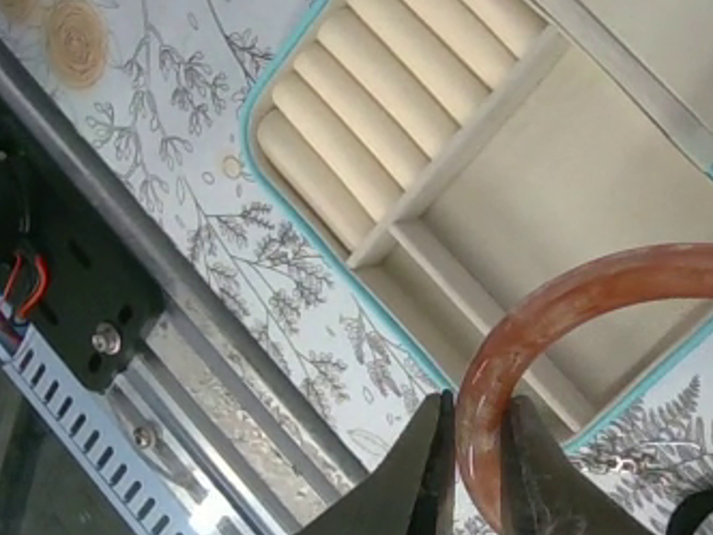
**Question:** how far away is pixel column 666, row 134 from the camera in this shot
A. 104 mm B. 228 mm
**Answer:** B. 228 mm

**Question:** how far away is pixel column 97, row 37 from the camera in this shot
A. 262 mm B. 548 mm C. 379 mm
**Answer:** C. 379 mm

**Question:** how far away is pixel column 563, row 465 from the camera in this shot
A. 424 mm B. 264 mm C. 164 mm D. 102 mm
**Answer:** D. 102 mm

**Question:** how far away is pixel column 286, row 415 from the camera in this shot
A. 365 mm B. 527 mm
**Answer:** A. 365 mm

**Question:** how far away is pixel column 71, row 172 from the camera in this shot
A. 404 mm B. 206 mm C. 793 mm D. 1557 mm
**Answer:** A. 404 mm

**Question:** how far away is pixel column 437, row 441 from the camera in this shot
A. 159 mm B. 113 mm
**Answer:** B. 113 mm

